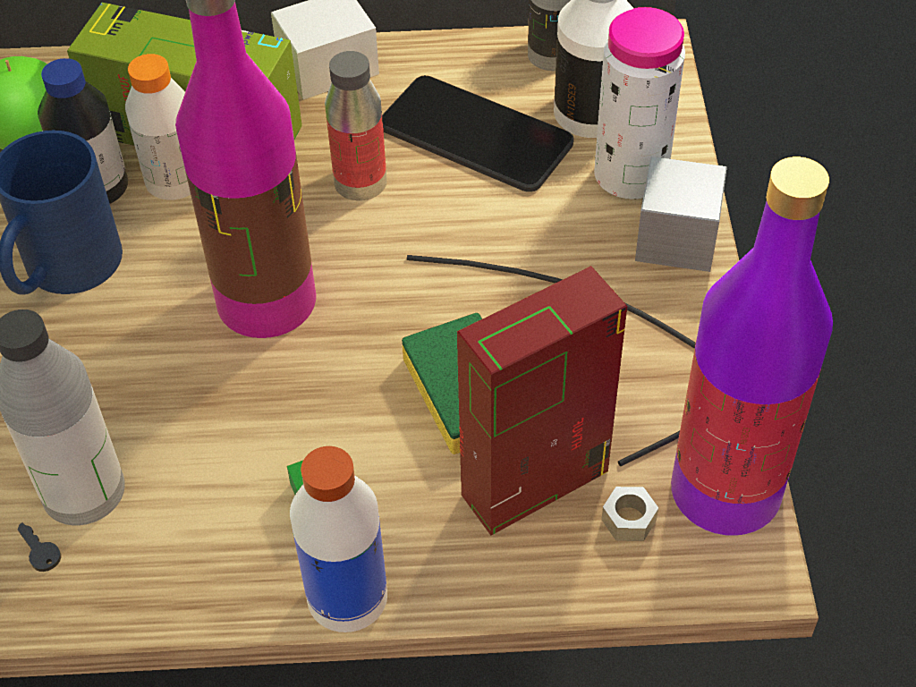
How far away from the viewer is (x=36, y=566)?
0.97 m

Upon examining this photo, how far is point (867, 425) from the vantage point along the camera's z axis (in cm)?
211.3

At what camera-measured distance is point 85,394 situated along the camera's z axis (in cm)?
91.5

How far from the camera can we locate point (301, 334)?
1.09 m

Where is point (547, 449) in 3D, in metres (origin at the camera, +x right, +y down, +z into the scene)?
(0.057, 0.068, 0.941)

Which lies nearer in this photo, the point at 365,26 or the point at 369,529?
the point at 369,529

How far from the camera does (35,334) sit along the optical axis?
2.852 feet

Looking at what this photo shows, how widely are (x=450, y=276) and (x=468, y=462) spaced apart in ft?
0.70

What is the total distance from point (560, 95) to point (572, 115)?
20 mm

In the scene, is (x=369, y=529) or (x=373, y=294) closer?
(x=369, y=529)

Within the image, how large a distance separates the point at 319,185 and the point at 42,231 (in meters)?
0.23

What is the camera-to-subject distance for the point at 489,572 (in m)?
0.97

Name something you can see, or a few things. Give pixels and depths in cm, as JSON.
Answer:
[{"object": "box", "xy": [324, 38], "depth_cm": 122.2}, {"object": "key", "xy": [39, 550], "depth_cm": 97.8}]

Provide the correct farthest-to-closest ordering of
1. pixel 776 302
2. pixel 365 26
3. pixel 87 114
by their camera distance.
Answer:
pixel 365 26, pixel 87 114, pixel 776 302

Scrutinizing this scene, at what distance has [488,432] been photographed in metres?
0.89

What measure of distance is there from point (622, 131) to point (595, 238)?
0.09 m

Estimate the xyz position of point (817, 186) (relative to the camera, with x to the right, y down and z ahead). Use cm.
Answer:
(18.8, -8.2, 76.4)

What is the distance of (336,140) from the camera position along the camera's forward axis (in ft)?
3.72
